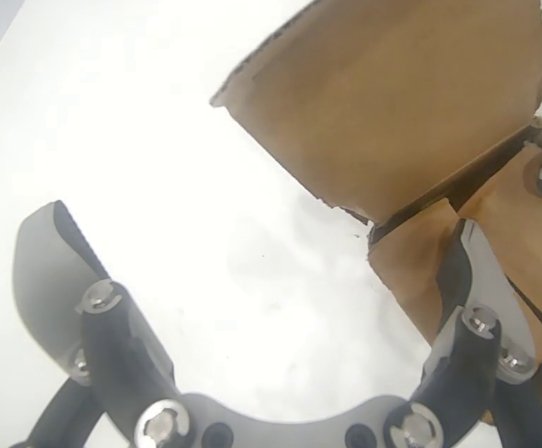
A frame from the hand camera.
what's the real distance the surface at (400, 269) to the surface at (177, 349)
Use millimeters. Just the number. 198
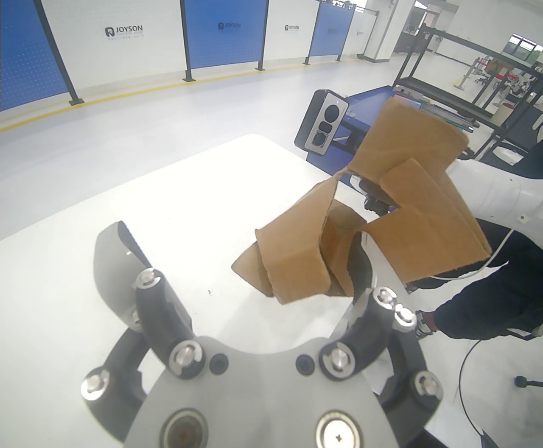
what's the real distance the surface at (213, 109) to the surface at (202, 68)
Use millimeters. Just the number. 1131
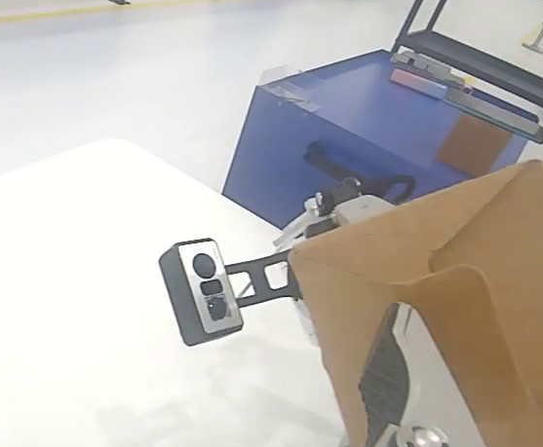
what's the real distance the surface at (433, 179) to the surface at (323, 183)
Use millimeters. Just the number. 161
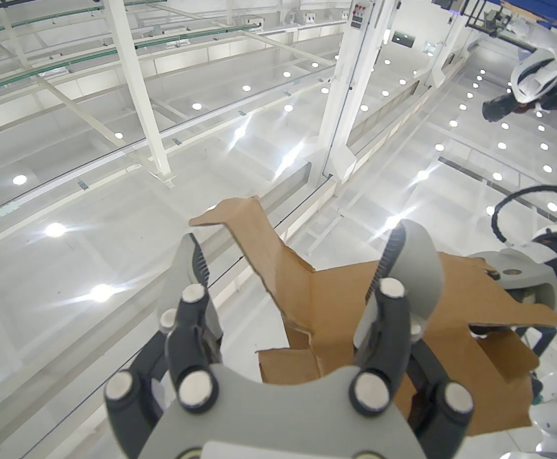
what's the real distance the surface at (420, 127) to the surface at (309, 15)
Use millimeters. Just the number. 3852
